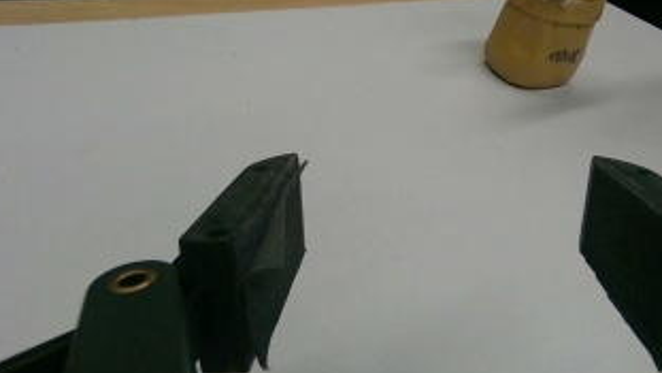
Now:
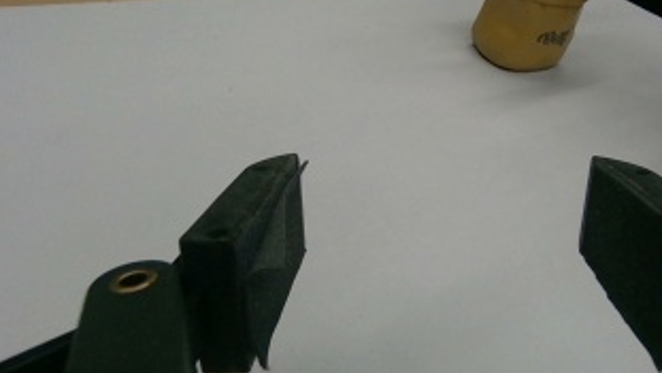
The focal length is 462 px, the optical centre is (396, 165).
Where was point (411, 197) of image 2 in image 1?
[425, 210]
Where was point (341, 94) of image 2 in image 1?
[357, 109]
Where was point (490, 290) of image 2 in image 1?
[501, 303]
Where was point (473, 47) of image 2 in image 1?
[485, 65]
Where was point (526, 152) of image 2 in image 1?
[537, 167]
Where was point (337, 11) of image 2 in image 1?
[353, 28]
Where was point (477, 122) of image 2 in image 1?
[489, 138]
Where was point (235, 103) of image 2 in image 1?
[254, 117]
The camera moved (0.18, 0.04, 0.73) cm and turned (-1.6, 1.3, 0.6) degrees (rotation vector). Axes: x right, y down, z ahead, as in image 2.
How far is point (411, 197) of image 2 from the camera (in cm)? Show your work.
In image 1: (425, 210)
Lens distortion: small
With the camera's turn undone = (425, 210) rotated by (1.6, -1.3, -0.6) degrees = (415, 197)
Shift in x = 415 − 411 = 4 px, too small to triangulate
Estimated depth ≈ 25.1 cm
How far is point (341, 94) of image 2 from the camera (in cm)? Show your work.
In image 1: (357, 109)
Lens distortion: small
With the camera's turn undone = (357, 109) rotated by (1.6, -1.3, -0.6) degrees = (346, 96)
Shift in x = 346 − 341 = 5 px, too small to triangulate
Estimated depth ≈ 31.5 cm
